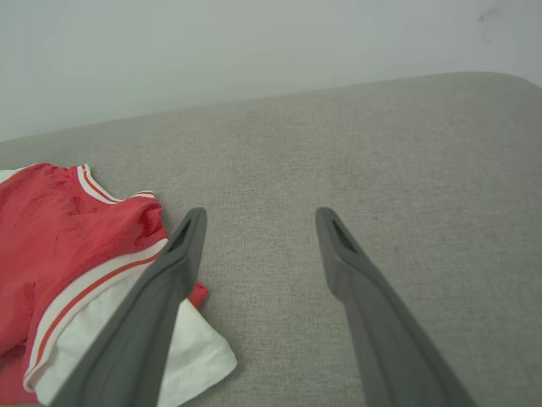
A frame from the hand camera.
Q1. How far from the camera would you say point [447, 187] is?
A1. 253 mm

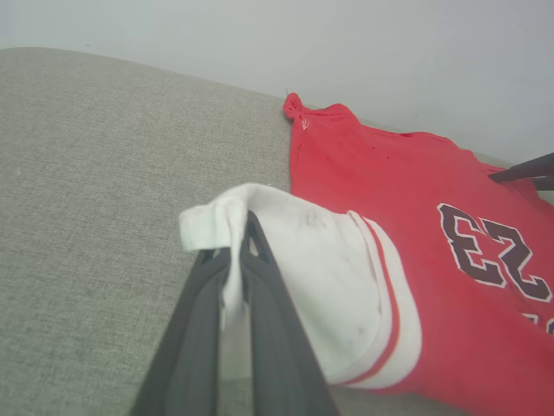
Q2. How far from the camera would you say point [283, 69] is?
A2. 532 mm

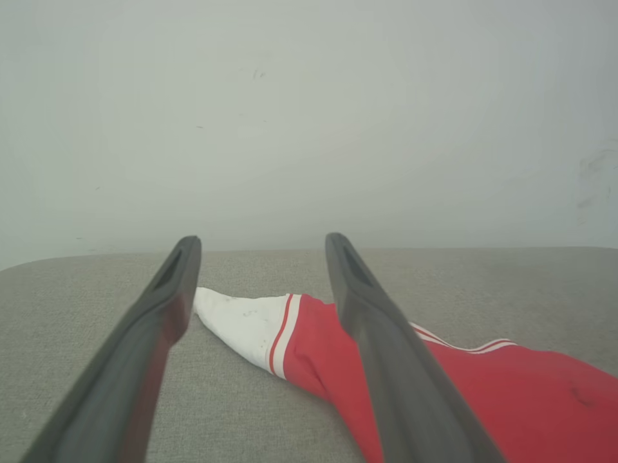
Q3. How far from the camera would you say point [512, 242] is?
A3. 770 mm

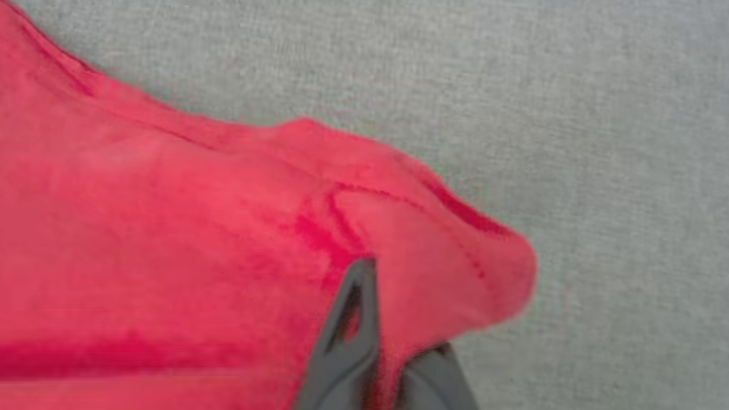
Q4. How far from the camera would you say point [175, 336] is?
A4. 183 mm

